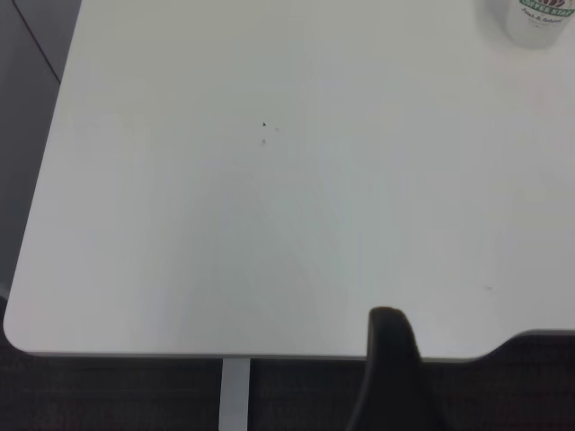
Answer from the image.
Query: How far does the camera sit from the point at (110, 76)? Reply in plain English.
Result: The point at (110, 76) is at a depth of 0.60 meters.
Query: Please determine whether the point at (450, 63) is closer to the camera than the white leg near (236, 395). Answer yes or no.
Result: yes
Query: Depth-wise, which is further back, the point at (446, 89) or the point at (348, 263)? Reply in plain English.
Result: Of the point at (446, 89) and the point at (348, 263), the one with the larger depth is the point at (446, 89).
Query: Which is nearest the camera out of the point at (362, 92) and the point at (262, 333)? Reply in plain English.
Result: From the camera's viewpoint, the closer of the point at (362, 92) and the point at (262, 333) is the point at (262, 333).
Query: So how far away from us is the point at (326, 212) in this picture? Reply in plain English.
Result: The point at (326, 212) lies at roughly 0.53 meters from the camera.
